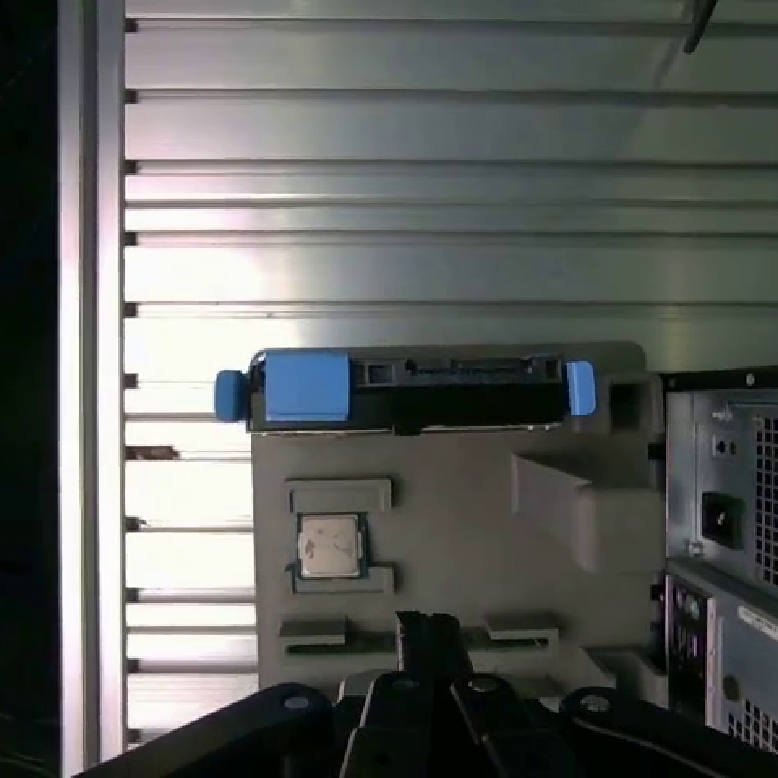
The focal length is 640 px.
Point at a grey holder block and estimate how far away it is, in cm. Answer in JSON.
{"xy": [310, 495], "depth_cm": 34.2}
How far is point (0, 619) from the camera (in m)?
1.137
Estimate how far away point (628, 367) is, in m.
0.354
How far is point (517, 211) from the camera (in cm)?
36.0
